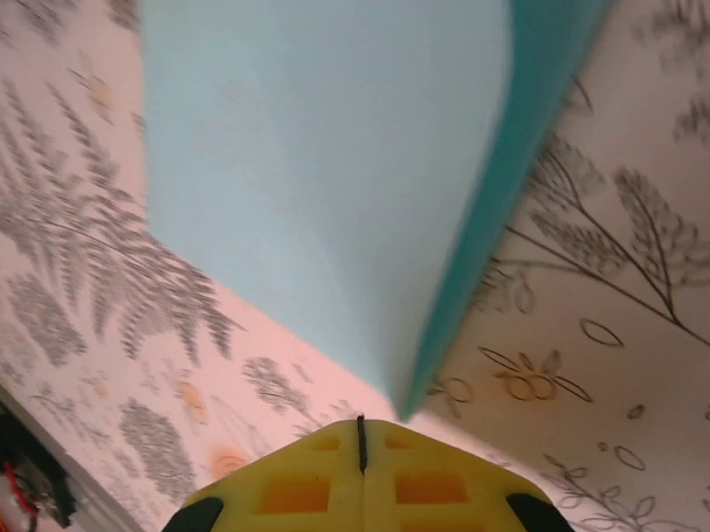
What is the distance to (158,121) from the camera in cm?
11.5

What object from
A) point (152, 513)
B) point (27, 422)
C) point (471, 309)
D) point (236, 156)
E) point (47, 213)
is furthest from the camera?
point (27, 422)

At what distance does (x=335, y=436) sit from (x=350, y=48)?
0.07 m

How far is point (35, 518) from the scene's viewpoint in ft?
1.37

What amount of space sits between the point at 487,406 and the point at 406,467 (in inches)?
1.04

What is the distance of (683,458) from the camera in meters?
0.07

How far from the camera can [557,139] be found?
65mm

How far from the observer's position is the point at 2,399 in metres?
0.34

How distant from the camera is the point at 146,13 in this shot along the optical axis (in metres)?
0.10

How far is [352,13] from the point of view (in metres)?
0.07

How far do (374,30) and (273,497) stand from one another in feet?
0.25

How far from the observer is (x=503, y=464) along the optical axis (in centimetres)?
9.2

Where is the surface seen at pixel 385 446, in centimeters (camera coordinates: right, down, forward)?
(0.5, 3.1, 7.8)

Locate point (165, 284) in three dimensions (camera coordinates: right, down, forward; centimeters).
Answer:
(-5.9, 0.6, 14.2)

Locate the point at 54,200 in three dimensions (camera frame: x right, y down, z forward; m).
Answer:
(-0.110, -0.024, 0.166)

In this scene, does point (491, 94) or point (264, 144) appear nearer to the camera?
point (491, 94)

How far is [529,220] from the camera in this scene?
0.07 meters

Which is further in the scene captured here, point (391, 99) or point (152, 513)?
point (152, 513)

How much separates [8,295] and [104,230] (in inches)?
5.28

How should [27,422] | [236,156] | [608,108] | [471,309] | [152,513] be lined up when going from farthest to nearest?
[27,422]
[152,513]
[236,156]
[471,309]
[608,108]

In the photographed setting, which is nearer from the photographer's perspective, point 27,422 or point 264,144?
point 264,144

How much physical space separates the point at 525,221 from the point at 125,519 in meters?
0.31

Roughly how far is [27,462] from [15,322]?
0.15 metres
